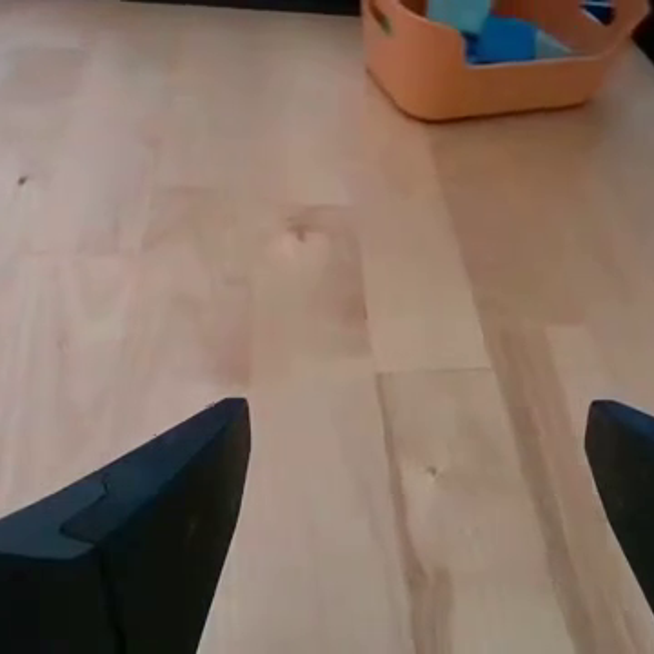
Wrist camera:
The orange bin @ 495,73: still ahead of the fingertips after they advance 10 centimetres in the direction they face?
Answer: yep
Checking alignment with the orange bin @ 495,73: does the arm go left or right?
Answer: right
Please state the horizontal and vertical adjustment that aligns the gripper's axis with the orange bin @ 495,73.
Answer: 6.0 centimetres right, 8.0 centimetres up
